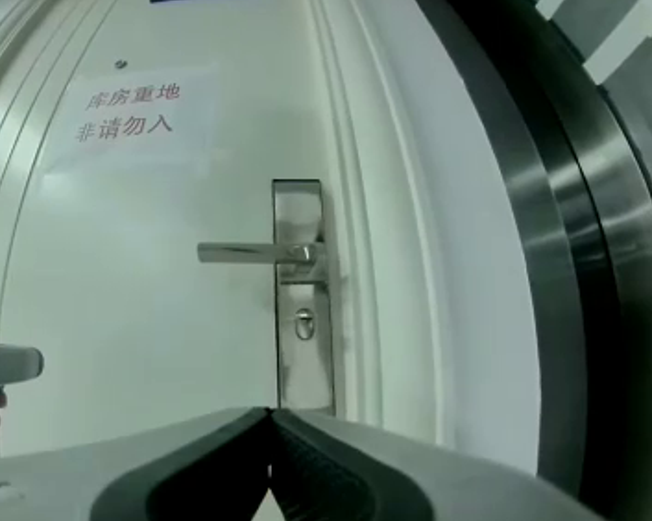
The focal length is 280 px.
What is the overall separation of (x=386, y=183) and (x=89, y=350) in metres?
0.456

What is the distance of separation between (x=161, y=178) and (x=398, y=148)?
347 millimetres

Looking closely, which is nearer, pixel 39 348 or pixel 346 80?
pixel 39 348

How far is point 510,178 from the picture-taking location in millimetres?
438

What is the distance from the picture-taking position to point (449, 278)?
0.370 metres

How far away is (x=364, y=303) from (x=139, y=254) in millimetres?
302

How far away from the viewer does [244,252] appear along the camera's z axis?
28.4cm

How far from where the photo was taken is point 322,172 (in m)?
0.408

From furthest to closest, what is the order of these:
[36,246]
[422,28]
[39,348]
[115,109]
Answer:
[422,28] > [115,109] > [36,246] > [39,348]

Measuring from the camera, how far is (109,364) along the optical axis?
27.5 cm

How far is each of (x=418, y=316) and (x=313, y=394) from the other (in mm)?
155

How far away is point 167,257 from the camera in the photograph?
12.95 inches

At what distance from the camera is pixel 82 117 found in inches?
13.92

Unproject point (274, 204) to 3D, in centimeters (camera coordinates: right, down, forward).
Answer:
(-7.1, -7.9, 37.9)

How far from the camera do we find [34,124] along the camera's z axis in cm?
33.0

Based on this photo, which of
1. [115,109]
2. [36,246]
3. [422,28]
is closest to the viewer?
[36,246]

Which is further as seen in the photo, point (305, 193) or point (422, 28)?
point (422, 28)

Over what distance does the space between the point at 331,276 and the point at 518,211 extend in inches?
13.07

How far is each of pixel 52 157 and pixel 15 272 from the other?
210 mm

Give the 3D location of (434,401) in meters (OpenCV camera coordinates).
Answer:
(0.129, 0.160, 0.300)

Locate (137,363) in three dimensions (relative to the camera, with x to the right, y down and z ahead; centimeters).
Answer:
(-23.1, 13.1, 28.5)

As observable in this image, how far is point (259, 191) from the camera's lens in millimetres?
382

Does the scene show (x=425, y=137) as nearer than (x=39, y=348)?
No
